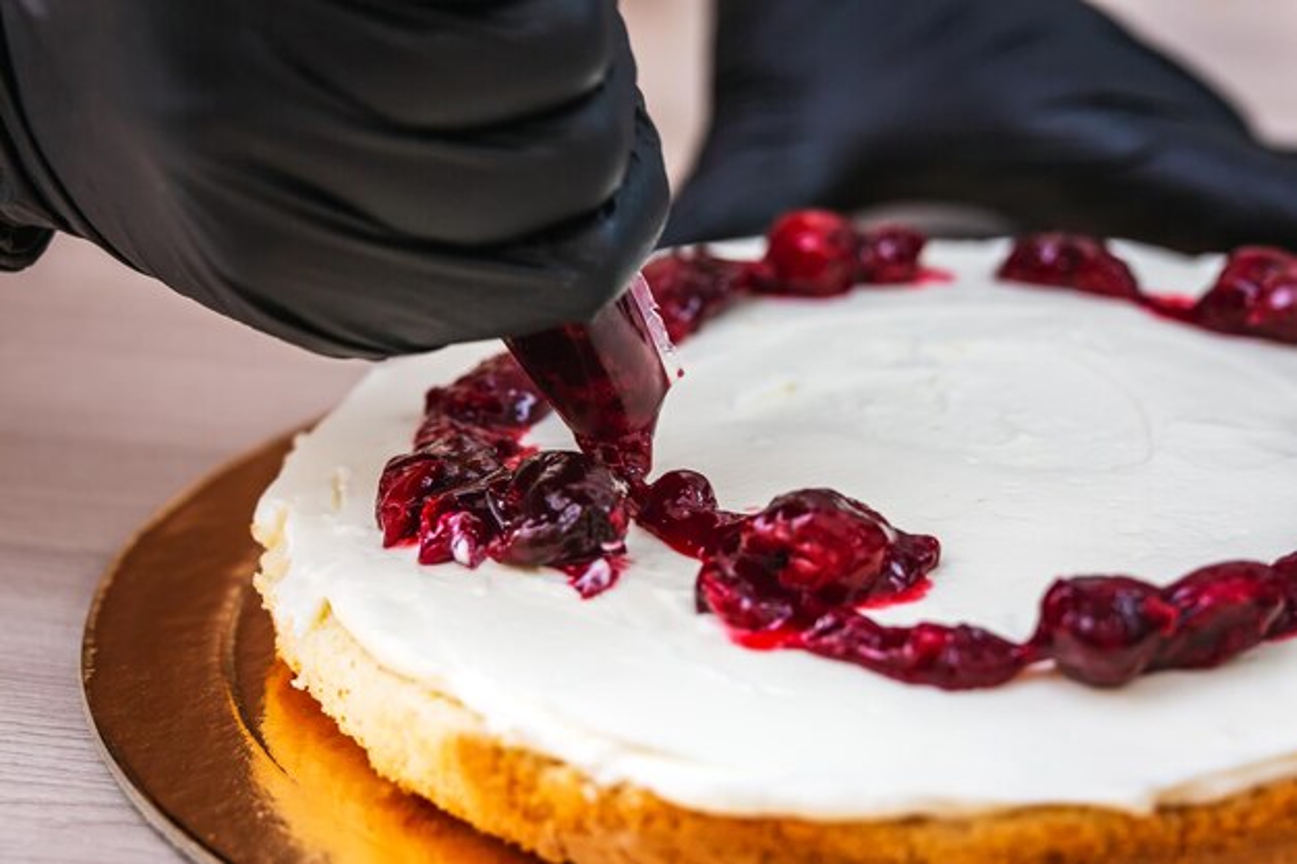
Of the piping bag located at [608, 378] and the point at [411, 386], which lies nearer to the camera?
Answer:
piping bag located at [608, 378]
what is distance of the cherry fruit piece located at [1070, 266] to the camera
Report lengths in centimetres. Round it.
Answer:
56
The point at [552, 48] vs the point at [100, 699], which is nearer the lens?
Answer:
point at [552, 48]
Estimate the camera's range to the point at [303, 645]. Report lengths in centimetres. Round it.
Answer:
44
Measure the point at [411, 386] to the cherry fruit piece located at [1070, 266], straight line. Report lengths in centimetres. Round it.
Answer:
14
